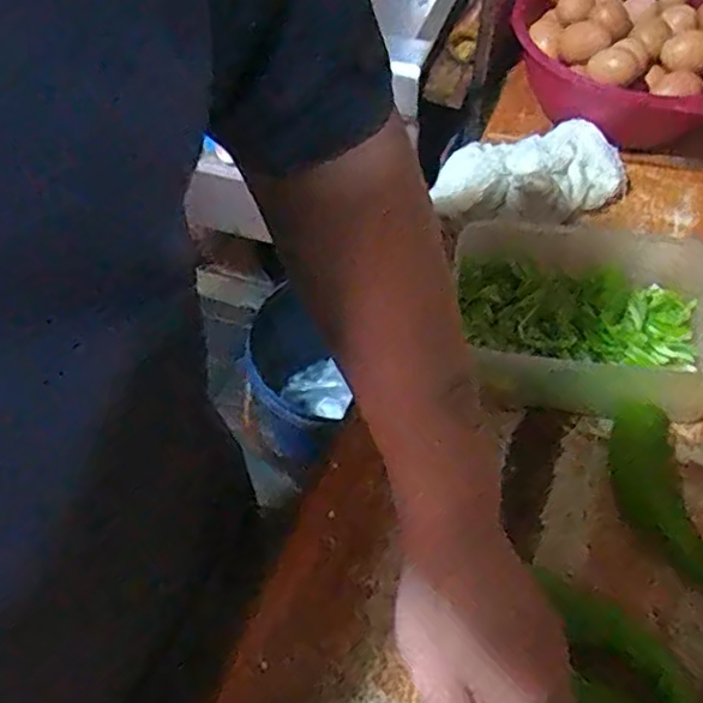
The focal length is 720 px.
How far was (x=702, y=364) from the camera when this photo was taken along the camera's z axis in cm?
57.2

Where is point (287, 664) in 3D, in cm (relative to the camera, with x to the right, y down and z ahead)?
(-4.0, 20.1, 47.9)

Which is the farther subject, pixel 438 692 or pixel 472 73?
pixel 472 73

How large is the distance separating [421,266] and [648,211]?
1.500 feet

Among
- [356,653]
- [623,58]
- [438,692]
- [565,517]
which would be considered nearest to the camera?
[438,692]

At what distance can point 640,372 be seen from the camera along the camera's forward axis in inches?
22.28

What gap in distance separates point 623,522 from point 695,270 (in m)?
0.228

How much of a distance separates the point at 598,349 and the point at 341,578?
0.887 feet

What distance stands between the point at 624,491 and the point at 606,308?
158mm

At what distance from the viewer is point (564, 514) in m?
0.529

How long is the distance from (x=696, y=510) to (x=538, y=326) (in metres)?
0.182

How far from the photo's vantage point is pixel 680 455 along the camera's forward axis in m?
0.553

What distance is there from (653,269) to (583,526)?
24.5 centimetres

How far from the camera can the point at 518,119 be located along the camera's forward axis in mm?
823

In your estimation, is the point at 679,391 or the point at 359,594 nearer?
the point at 359,594

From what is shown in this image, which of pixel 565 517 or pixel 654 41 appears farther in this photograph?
pixel 654 41

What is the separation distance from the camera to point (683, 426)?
56.4 centimetres

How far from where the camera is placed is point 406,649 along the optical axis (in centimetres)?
35.0

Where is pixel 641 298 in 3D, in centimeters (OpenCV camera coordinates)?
(25.2, -4.6, 60.9)

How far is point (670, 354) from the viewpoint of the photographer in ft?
1.900

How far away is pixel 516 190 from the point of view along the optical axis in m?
0.676

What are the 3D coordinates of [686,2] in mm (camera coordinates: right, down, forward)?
(354, -368, 725)

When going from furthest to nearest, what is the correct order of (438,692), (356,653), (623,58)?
(623,58)
(356,653)
(438,692)
